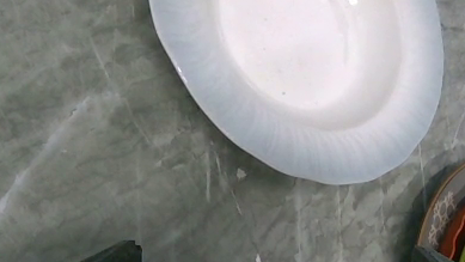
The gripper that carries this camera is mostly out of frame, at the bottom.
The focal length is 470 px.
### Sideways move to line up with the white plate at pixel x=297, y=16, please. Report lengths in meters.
right by 0.006 m

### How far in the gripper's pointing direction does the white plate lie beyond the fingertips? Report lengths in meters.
0.164 m

